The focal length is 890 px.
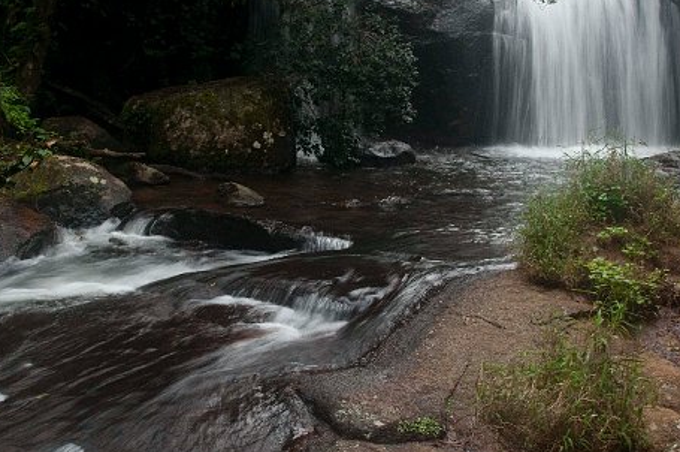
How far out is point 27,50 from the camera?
11.1 metres

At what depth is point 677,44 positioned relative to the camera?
1741 cm

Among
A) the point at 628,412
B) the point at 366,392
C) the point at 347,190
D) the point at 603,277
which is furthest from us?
the point at 347,190

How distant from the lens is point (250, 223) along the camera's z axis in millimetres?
8573

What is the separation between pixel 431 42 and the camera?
16052 mm

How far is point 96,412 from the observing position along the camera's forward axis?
16.6 feet

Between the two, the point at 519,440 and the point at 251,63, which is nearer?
the point at 519,440

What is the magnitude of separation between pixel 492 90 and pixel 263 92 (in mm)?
5873

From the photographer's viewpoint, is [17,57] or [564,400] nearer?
[564,400]

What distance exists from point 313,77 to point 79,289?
19.7 ft

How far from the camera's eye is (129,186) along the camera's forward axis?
10.4 metres

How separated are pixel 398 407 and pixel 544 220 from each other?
8.02 ft

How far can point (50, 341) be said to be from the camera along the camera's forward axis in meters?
6.19

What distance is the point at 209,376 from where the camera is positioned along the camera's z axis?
5323 mm

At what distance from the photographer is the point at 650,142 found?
17.4m

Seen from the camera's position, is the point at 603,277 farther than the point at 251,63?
No

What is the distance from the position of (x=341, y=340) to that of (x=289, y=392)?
1007 mm

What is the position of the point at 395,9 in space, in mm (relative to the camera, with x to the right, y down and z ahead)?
(993, -3880, 15792)

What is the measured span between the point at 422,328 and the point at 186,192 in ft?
17.3

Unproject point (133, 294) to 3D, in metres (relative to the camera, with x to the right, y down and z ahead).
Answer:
(-1.67, 0.55, 7.15)

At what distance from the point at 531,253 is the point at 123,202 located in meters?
4.73

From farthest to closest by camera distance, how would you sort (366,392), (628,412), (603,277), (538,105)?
(538,105)
(603,277)
(366,392)
(628,412)

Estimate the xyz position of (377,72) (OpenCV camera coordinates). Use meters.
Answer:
(0.52, -2.15, 12.37)
